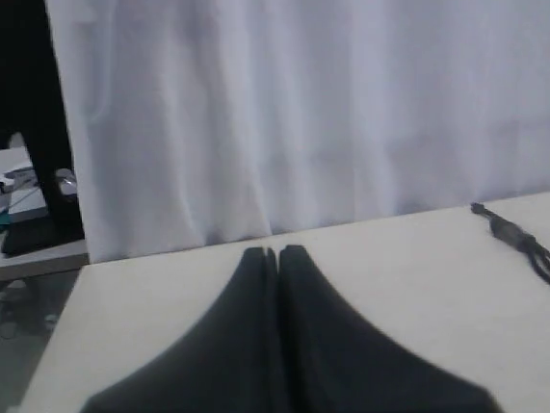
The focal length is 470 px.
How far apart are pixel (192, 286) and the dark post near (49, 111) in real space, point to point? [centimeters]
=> 35.3cm
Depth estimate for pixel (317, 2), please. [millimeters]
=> 583mm
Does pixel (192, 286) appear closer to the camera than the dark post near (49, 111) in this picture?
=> Yes
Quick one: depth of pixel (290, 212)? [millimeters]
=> 700mm
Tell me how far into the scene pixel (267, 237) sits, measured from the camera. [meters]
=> 0.703m
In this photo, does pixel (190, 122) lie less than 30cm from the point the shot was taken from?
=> No
